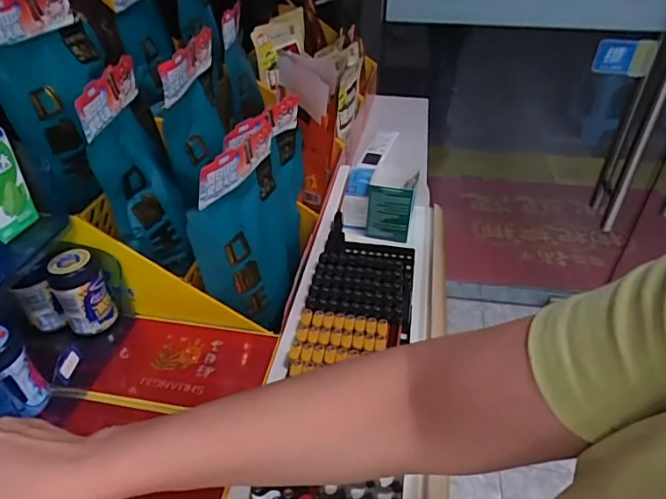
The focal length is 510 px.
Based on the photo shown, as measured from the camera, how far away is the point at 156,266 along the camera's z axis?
0.518 metres

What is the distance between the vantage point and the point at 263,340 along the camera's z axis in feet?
1.766

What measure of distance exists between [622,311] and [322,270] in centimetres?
39.9

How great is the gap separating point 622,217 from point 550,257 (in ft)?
1.072

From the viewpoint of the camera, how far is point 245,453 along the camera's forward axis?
320mm

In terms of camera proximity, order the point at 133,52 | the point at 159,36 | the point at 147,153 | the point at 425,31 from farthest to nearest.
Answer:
the point at 425,31, the point at 159,36, the point at 133,52, the point at 147,153

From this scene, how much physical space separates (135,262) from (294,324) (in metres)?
0.180

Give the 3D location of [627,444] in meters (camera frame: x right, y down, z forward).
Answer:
(0.123, 0.082, 0.217)

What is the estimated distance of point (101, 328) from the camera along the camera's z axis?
52.0cm

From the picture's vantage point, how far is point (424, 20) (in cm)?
174.8

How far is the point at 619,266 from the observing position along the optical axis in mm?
2317

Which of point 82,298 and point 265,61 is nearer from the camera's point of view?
point 82,298

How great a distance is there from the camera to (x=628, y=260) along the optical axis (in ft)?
7.565

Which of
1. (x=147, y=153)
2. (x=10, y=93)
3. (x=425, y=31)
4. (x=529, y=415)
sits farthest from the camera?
(x=425, y=31)

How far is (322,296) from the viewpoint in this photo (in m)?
0.572

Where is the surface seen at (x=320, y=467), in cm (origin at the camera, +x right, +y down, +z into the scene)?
(-0.8, 14.1, 33.0)

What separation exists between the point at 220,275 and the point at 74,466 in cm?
24.1

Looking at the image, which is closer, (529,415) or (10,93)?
(529,415)

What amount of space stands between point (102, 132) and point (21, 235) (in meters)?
0.131

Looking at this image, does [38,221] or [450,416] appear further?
[38,221]

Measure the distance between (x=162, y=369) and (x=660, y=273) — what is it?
0.427 m

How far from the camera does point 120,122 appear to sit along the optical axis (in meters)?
0.512

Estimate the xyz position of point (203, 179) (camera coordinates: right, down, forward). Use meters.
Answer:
(-0.120, -0.065, 0.471)
